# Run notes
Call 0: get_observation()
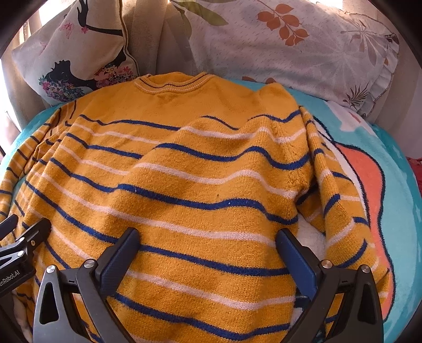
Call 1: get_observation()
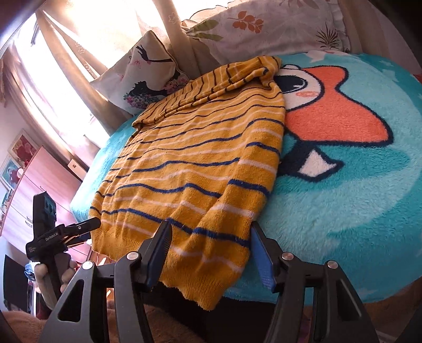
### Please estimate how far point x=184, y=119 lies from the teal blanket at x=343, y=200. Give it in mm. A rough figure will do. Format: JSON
{"answer_mm": 294}

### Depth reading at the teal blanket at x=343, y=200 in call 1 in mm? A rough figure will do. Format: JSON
{"answer_mm": 92}

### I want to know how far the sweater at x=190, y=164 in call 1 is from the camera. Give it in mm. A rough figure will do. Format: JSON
{"answer_mm": 194}

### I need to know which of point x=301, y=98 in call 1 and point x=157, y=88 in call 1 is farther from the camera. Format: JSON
{"answer": "point x=157, y=88 in call 1"}

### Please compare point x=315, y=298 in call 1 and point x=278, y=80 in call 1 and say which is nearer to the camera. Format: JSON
{"answer": "point x=315, y=298 in call 1"}

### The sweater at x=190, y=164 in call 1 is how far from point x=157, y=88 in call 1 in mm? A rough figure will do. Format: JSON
{"answer_mm": 456}

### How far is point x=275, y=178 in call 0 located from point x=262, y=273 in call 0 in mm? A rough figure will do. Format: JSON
{"answer_mm": 63}

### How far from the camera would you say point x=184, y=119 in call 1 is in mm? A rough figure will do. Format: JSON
{"answer_mm": 305}

